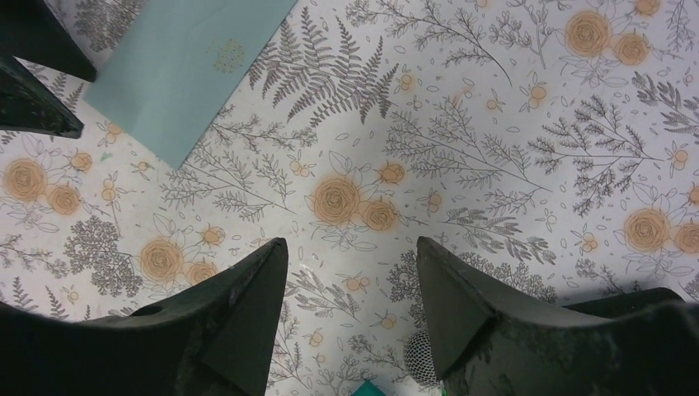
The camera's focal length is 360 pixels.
the spot at pixel <100, 104>–the spot at pixel <138, 233> distance (meters): 0.122
viewer distance to the spot at pixel <274, 262> (meters): 0.127
measured depth of the spot at pixel <138, 233> (meters): 0.328
the spot at pixel <450, 100> distance to camera (meters): 0.315
the spot at pixel <166, 87> camera distance (meters): 0.320
the spot at pixel <49, 239> → the spot at pixel <274, 262> length (meters): 0.328
depth to the spot at pixel <311, 355> (meters): 0.330
the spot at pixel <49, 239> depth (meters): 0.330
